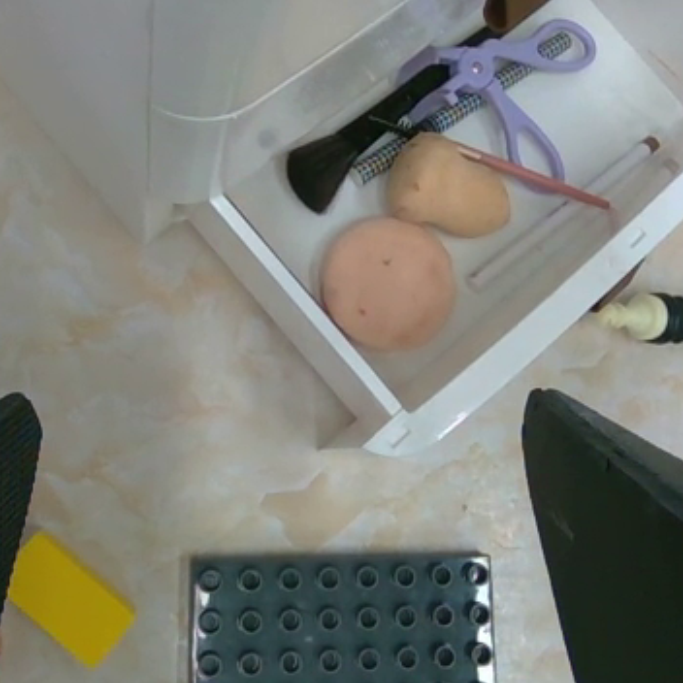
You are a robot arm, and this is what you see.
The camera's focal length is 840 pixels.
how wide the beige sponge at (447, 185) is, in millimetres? 35 mm.
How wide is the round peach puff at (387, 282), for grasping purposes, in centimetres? 6.0 cm.
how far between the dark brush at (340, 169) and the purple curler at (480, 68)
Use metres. 0.080 m.
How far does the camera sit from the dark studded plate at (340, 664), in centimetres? 33.7 cm.
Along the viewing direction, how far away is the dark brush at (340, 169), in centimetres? 36.4 cm.
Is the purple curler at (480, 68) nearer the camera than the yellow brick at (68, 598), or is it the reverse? The yellow brick.
